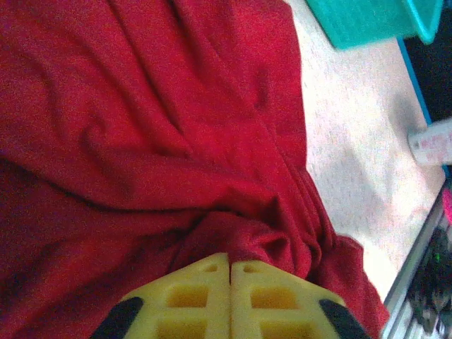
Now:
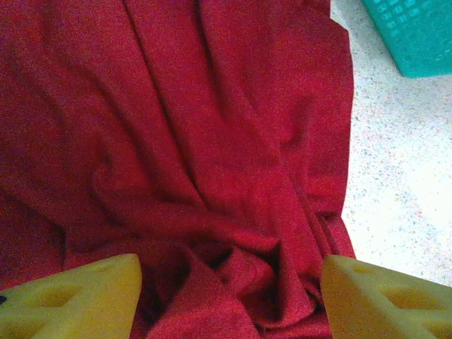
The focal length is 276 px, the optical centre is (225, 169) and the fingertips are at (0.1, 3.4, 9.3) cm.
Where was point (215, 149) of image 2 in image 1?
[197, 107]
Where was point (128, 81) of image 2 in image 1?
[110, 44]
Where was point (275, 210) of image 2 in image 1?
[260, 162]
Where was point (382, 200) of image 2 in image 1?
[335, 156]
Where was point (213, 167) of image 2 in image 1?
[198, 124]
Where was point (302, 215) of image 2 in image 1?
[284, 165]
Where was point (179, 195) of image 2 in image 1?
[173, 149]
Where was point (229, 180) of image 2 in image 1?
[214, 136]
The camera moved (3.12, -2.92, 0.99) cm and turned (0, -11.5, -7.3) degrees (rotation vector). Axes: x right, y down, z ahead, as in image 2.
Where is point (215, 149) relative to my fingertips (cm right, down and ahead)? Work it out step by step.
In image 1: (197, 107)
Lens distortion: small
Corrected for the turn = (197, 107) rotated by (0, 11.5, 7.3) degrees = (261, 107)
Parallax in x = 261 − 215 = 46 px
Pixels from centre = 261 − 225 = 36 px
Depth = (focal length × move right − pixels from centre × move ahead) ÷ parallax = (276 × 3.12 − 36 × 0.99) ÷ 46 = (861.12 − 35.64) ÷ 46 = 825.48 ÷ 46 = 17.9 cm
Right of the camera = (x − centre x) × depth ÷ focal length = (215 − 225) × 17.9 ÷ 276 = -0.6 cm
Down from the camera = (y − centre y) × depth ÷ focal length = (149 − 169) × 17.9 ÷ 276 = -1.3 cm
Offset = (right, down, depth) − fingertips = (-0.6, -1.3, 17.9) − (0.1, 3.4, 9.3) = (-0.7, -4.7, 8.6) cm
Between the fingers? no
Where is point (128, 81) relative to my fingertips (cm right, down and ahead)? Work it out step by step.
In image 1: (110, 44)
Lens distortion: small
Corrected for the turn = (110, 44) rotated by (0, 11.5, 7.3) degrees = (186, 41)
Parallax in x = 186 − 128 = 58 px
Pixels from centre = 186 − 225 = -39 px
Depth = (focal length × move right − pixels from centre × move ahead) ÷ parallax = (276 × 3.12 − (-39) × 0.99) ÷ 58 = (861.12 − (-38.61)) ÷ 58 = 899.73 ÷ 58 = 15.5 cm
Right of the camera = (x − centre x) × depth ÷ focal length = (128 − 225) × 15.5 ÷ 276 = -5.4 cm
Down from the camera = (y − centre y) × depth ÷ focal length = (81 − 169) × 15.5 ÷ 276 = -4.9 cm
Offset = (right, down, depth) − fingertips = (-5.4, -4.9, 15.5) − (0.1, 3.4, 9.3) = (-5.5, -8.3, 6.2) cm
Between the fingers? no
